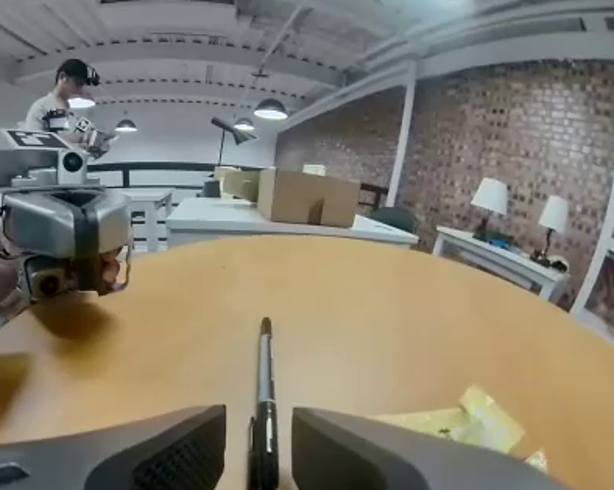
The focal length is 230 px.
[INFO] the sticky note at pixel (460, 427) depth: 10.8 cm
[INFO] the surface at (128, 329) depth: 14.8 cm
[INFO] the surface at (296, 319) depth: 21.5 cm
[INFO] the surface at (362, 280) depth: 34.4 cm
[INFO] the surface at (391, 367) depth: 17.2 cm
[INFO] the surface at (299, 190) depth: 59.8 cm
